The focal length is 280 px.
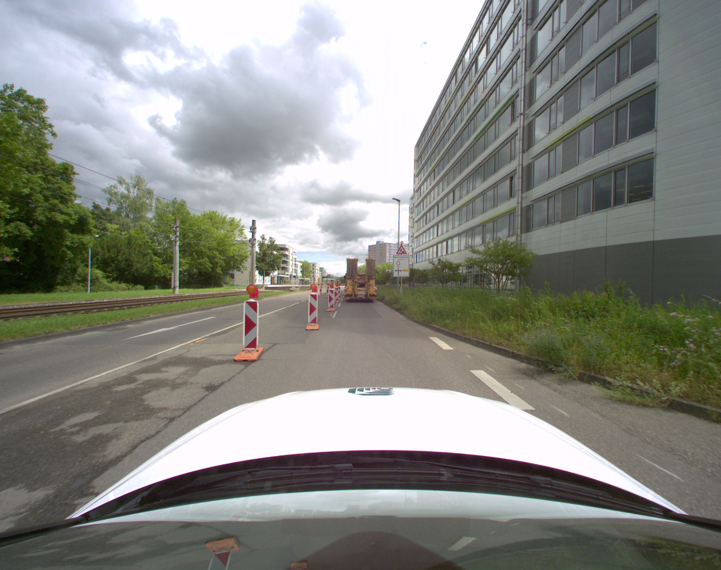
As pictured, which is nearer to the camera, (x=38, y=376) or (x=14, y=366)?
(x=38, y=376)

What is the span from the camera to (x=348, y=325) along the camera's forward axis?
9891 millimetres

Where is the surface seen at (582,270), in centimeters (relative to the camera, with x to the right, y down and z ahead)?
(1341, -85, 1630)

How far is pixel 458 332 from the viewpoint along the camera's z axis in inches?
298

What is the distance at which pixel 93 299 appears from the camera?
67.3ft

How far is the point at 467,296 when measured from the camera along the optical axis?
11.4 m

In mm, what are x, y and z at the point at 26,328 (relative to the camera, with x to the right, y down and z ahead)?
(-8965, 1144, 7657)

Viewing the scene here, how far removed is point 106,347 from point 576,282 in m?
21.9

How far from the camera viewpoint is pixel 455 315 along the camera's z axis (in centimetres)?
921

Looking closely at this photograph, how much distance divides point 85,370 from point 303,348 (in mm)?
3818

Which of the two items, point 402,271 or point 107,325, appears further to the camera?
point 402,271

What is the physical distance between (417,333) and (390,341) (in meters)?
1.47

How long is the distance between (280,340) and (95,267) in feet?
151

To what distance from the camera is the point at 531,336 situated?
15.6ft

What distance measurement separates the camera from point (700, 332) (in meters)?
3.88

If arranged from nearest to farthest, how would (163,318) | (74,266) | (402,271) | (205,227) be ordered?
(163,318) < (402,271) < (74,266) < (205,227)

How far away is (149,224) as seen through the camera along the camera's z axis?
4665 centimetres

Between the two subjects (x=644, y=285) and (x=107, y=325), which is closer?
(x=107, y=325)

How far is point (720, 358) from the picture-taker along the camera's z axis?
3.27 meters

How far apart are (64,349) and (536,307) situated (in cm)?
1118

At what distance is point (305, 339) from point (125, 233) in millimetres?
51878

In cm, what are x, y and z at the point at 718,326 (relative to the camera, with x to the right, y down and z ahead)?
(523, 59, 389)

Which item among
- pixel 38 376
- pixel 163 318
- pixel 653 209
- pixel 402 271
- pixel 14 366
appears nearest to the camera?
pixel 38 376
